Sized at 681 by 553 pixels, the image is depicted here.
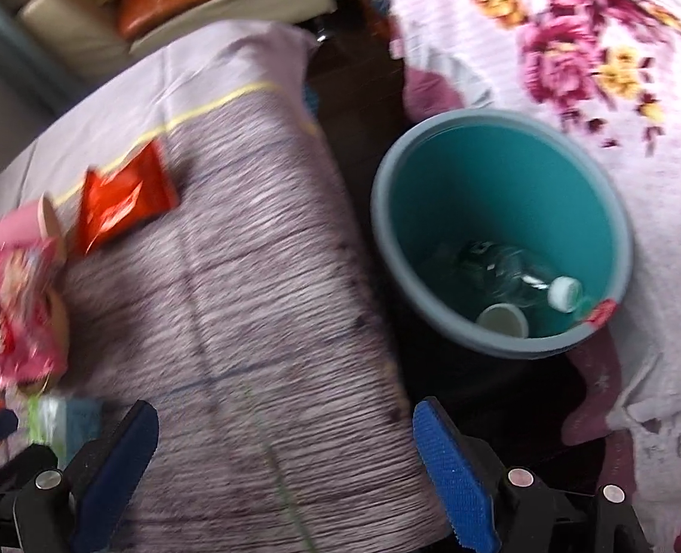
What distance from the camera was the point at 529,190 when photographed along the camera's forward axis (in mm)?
368

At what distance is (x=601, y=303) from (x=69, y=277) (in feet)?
1.502

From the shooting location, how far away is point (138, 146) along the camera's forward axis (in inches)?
12.14

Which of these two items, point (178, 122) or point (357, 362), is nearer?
point (357, 362)

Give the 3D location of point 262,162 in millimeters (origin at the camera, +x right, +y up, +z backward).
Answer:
(-58, 89, -270)

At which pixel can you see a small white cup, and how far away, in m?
[500,318], 0.379 m

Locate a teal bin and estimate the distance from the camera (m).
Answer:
(500, 233), 0.424 m

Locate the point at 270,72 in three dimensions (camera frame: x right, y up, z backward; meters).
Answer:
(-0.065, 0.215, -0.338)

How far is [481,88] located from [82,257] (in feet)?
1.746

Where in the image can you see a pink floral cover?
(620, 60)

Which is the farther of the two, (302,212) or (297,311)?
(302,212)

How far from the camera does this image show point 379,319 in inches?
8.92

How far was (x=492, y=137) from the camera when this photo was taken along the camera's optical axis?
340 mm

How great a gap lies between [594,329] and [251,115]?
12.85 inches

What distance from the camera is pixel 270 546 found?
166 millimetres

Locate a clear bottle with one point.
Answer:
(513, 275)

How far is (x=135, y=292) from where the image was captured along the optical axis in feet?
0.818

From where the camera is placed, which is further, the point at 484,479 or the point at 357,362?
the point at 357,362

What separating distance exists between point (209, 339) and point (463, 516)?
0.191 m

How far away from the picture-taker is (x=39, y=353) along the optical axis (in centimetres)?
17.7

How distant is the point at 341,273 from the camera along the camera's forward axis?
22.7 cm
